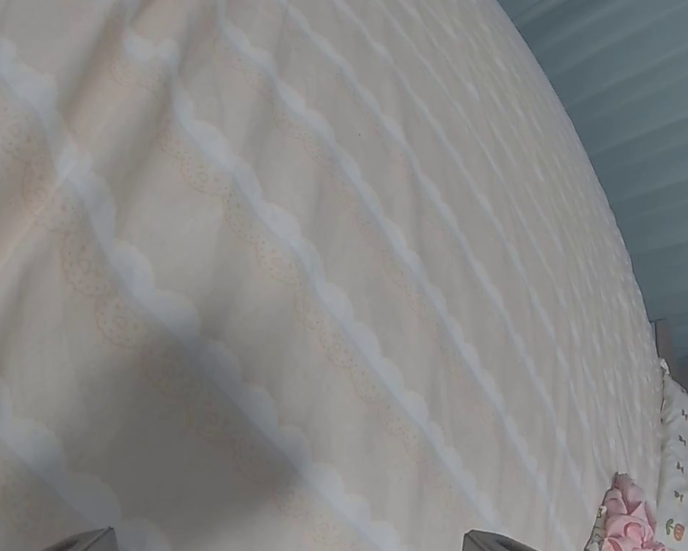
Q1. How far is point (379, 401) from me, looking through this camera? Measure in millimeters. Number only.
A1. 213

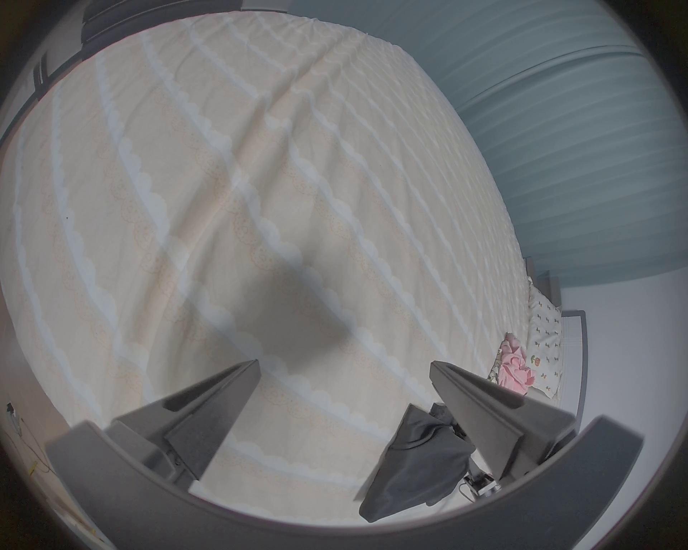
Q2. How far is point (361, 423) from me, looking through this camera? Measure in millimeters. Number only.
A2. 175

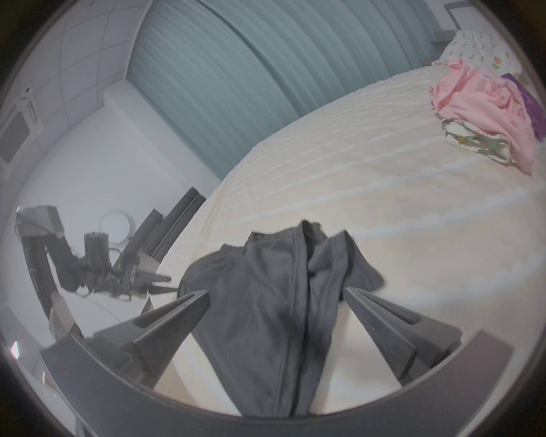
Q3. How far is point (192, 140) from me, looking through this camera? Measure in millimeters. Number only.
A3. 1957

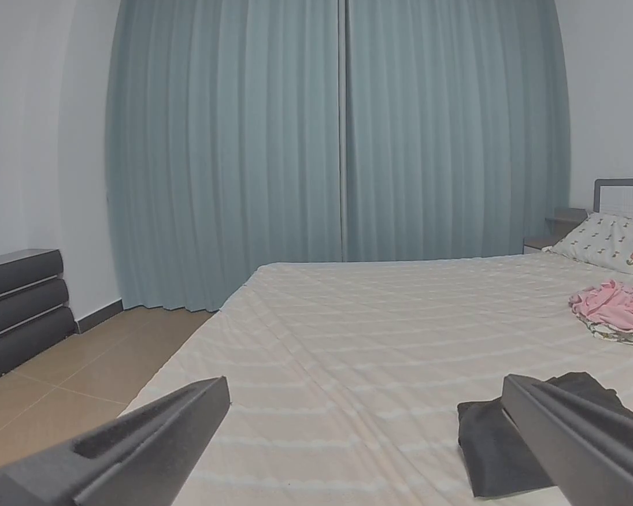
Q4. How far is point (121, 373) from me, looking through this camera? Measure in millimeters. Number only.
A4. 1279

